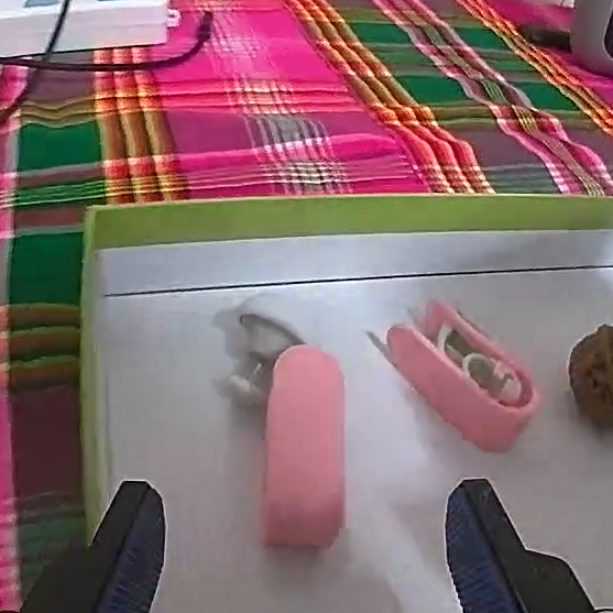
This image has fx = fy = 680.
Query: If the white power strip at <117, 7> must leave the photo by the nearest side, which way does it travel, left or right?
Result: left
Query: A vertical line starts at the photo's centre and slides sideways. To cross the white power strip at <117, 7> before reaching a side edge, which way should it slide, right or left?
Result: left
